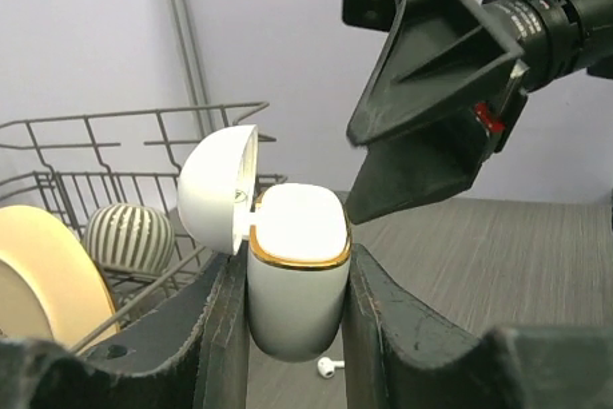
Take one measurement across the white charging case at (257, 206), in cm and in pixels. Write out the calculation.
Physical size: about 5.7 cm
Edges: (212, 133), (336, 333)
Size in pixels = sqrt((336 - 212)^2 + (333 - 133)^2) = 235 px
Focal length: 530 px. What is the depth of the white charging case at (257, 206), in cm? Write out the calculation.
Distance from the camera = focal length * physical size / size in pixels = 530 * 5.7 / 235 = 12.9 cm
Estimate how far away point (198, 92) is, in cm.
102.6
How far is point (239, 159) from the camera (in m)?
0.125
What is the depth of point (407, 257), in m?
0.675
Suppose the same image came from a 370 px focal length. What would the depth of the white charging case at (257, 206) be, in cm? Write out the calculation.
Distance from the camera = focal length * physical size / size in pixels = 370 * 5.7 / 235 = 9.0 cm
